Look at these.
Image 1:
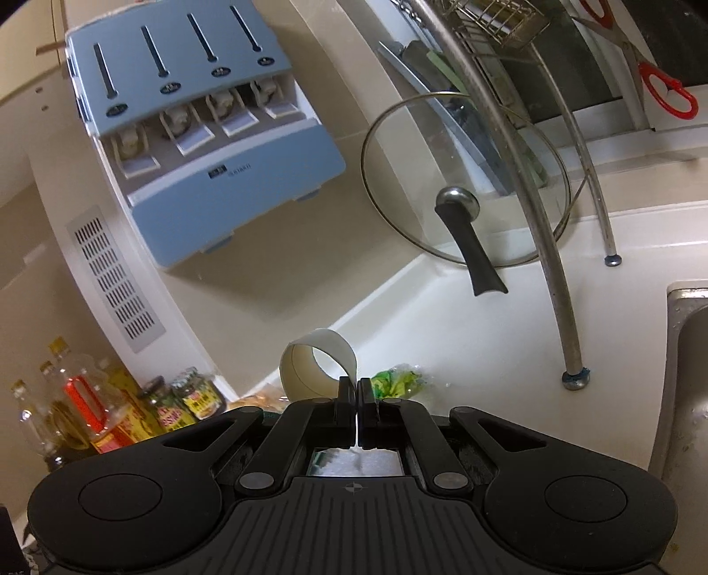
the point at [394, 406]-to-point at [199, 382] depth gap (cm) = 45.9
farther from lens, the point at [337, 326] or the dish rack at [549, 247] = point at [337, 326]
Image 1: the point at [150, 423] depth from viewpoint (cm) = 48.9
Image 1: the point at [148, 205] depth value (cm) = 31.2
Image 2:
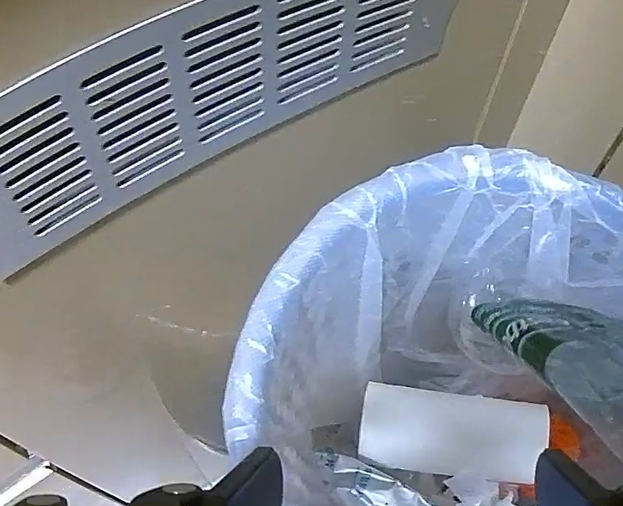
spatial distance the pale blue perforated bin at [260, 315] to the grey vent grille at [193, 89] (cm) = 9.1
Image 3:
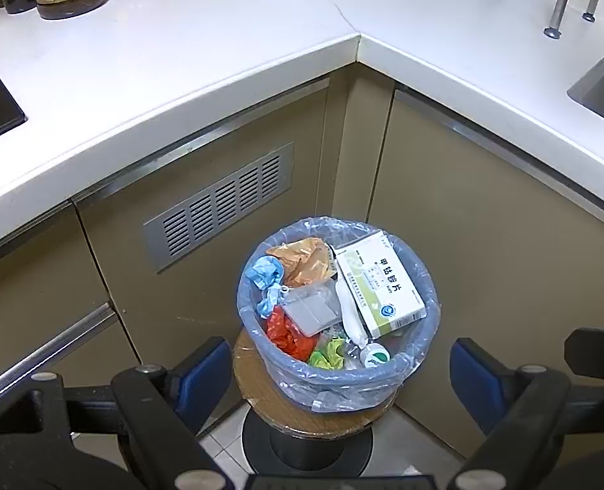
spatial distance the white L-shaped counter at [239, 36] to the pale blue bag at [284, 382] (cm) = 41.0
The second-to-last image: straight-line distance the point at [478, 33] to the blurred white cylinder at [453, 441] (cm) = 22.4
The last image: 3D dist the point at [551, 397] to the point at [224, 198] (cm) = 52.5
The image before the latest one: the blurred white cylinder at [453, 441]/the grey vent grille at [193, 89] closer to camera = grey vent grille
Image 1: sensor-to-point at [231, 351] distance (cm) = 44.0
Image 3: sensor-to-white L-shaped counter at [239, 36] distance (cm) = 52.2
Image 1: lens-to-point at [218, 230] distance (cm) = 36.0
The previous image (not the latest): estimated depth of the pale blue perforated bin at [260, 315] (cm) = 24.8
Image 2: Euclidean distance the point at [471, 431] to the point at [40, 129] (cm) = 27.2
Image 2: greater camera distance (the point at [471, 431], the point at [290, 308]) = point at [471, 431]
